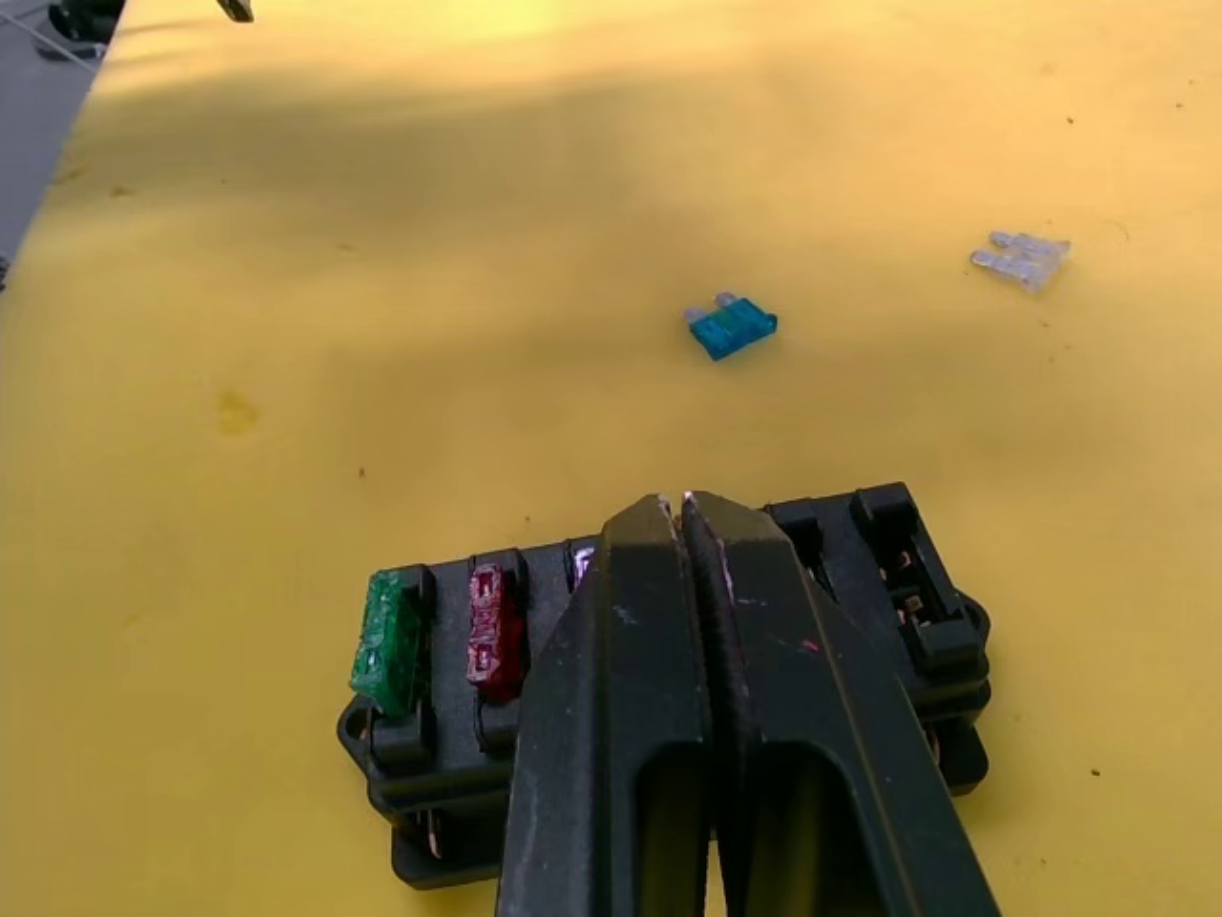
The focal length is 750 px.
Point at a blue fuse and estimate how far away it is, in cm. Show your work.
Pixel: (722, 329)
Edges: (698, 337), (756, 308)
Size in the image = √((756 − 698)² + (337 − 308)²) = 65 px
Physical size ≈ 1.6 cm
Depth = focal length × physical size ÷ size in the image = 750 × 1.6 ÷ 65 = 18.5 cm
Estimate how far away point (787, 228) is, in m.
0.211
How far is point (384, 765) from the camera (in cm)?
10.7
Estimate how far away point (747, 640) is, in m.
0.065
